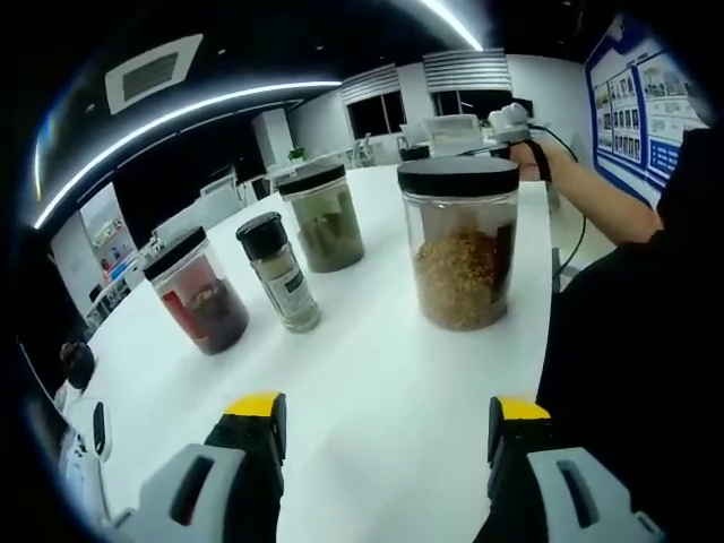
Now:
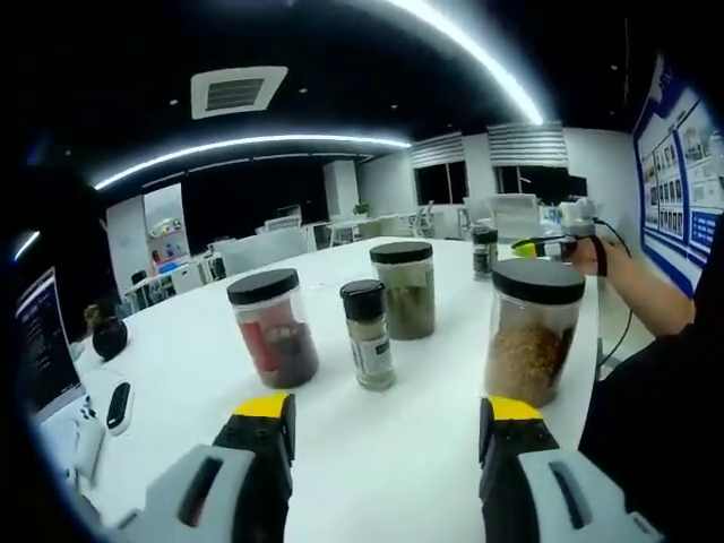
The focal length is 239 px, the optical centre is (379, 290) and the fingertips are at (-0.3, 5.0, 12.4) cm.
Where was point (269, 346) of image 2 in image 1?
[193, 312]
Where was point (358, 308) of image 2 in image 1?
[255, 245]
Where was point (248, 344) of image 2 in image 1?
[174, 316]
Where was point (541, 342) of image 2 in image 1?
[475, 249]
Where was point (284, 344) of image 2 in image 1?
[207, 306]
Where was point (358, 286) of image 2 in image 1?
[253, 222]
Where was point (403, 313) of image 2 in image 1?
[324, 245]
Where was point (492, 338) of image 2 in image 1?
[416, 251]
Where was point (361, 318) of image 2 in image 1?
[262, 256]
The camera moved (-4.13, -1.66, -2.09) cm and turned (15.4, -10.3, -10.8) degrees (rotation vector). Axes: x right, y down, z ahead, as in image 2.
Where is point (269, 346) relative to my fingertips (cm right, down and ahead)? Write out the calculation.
Match in image 1: (193, 312)
Lens distortion: too large to triangulate
Depth by eye ≈ 22.1 cm
Right of the camera ≈ -11.2 cm
Down from the camera ≈ 5.7 cm
From the fingertips = (right, down, depth) - fingertips = (-11.2, 5.7, 22.1) - (-0.3, 5.0, 12.4) = (-10.9, 0.7, 9.7) cm
Between the fingers? no
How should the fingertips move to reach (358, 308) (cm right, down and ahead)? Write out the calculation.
Match in image 1: (255, 245)
Lens distortion: too large to triangulate
Depth by eye ≈ 20.2 cm
Right of the camera = (x - centre x) · depth / focal length = (358 - 379) · 20.2 / 239 = -1.8 cm
Down from the camera = (y - centre y) · depth / focal length = (308 - 290) · 20.2 / 239 = 1.5 cm
From the fingertips = (right, down, depth) - fingertips = (-1.8, 1.5, 20.2) - (-0.3, 5.0, 12.4) = (-1.5, -3.5, 7.8) cm
Between the fingers? no
